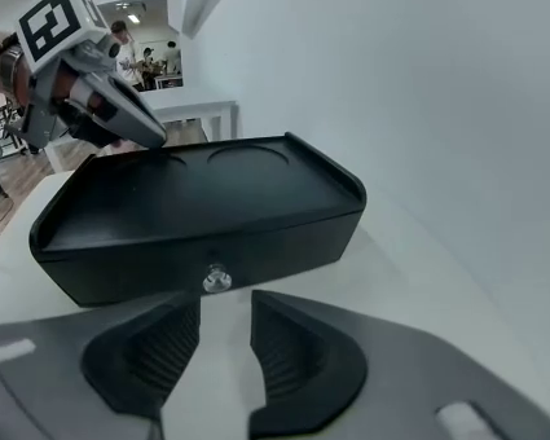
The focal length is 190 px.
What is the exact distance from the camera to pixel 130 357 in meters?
0.045

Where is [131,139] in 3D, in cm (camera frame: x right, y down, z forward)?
(-13.5, -7.7, 14.3)

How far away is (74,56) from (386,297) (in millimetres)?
340

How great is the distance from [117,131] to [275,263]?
18.4 centimetres

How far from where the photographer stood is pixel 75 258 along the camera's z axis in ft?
0.254

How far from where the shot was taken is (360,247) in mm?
211

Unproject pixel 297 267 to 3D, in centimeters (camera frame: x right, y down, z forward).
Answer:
(1.9, 4.0, 16.9)

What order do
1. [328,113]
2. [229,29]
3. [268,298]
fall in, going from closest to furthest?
[268,298] → [328,113] → [229,29]

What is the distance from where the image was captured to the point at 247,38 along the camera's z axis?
565 millimetres

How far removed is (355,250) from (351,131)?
23.4 cm

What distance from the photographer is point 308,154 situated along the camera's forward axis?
198mm

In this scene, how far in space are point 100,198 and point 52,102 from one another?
11.7 centimetres

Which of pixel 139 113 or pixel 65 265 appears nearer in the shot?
pixel 65 265

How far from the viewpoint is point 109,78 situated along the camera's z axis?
0.117 m

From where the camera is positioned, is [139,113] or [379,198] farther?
[379,198]

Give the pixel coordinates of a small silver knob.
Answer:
(216,281)

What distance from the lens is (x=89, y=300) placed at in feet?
0.344

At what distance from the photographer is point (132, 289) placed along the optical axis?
112 millimetres
